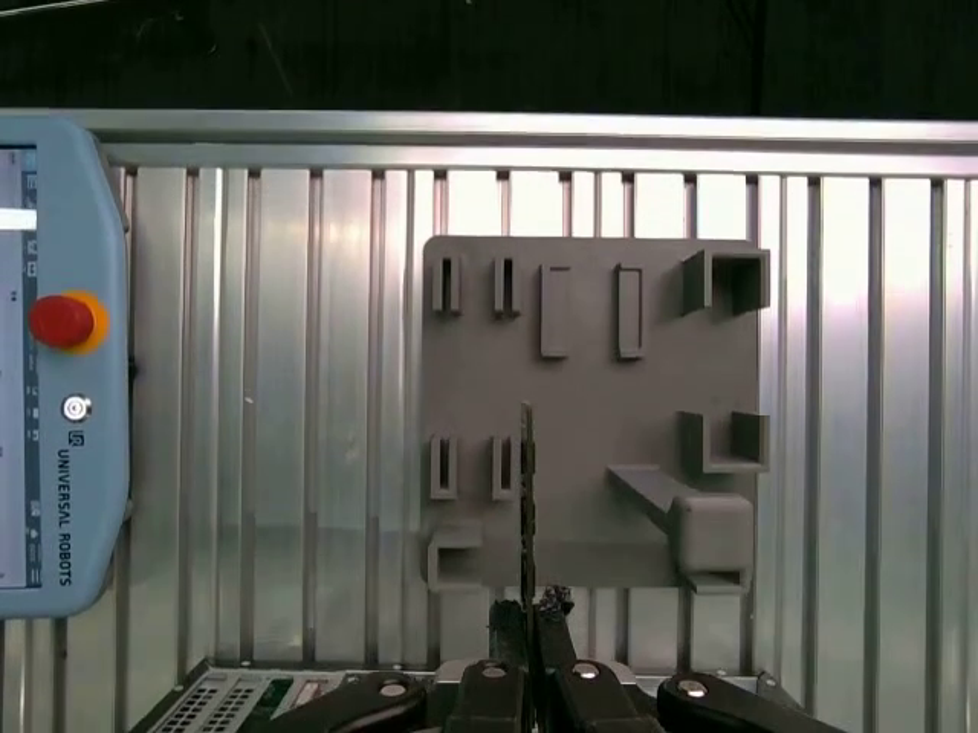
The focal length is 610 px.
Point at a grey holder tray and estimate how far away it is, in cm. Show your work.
Location: (627, 336)
Edge pixels: (592, 585), (595, 240)
Size in the image = √((595 − 592)² + (585 − 240)²) = 345 px
Real size ≈ 21.4 cm
Depth = focal length × real size ÷ size in the image = 610 × 21.4 ÷ 345 = 37.8 cm
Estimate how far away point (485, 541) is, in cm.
37.4
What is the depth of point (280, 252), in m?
0.380
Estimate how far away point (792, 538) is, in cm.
38.0
